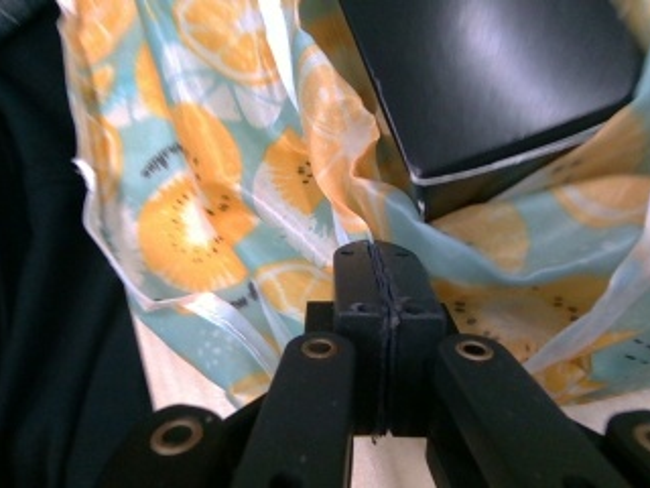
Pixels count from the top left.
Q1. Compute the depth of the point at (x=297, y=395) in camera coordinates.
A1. It's roughly 60 millimeters from the lens.

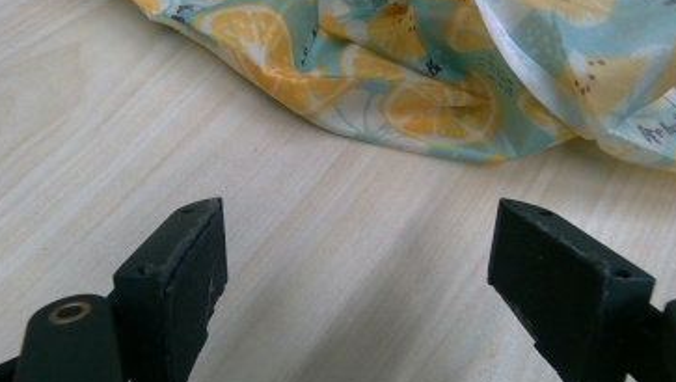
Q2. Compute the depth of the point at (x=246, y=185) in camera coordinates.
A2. It's roughly 139 millimeters from the lens.

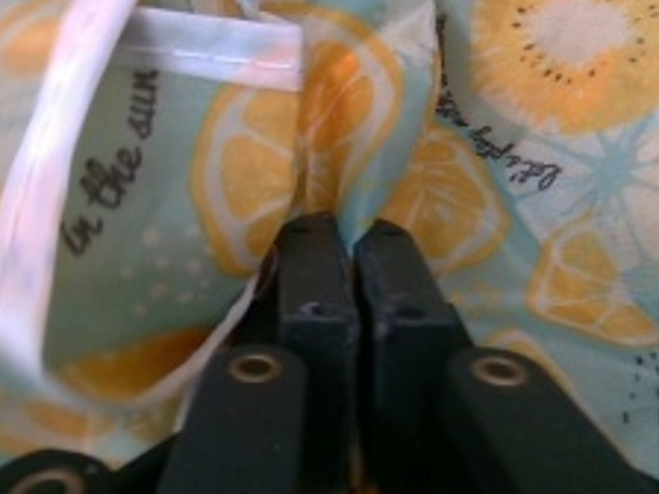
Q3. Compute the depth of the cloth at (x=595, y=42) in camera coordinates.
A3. It's roughly 140 millimeters from the lens.

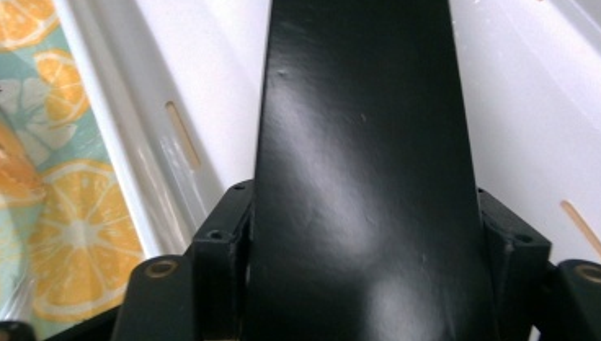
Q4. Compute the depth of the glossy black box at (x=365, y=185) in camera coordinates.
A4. It's roughly 78 millimeters from the lens.

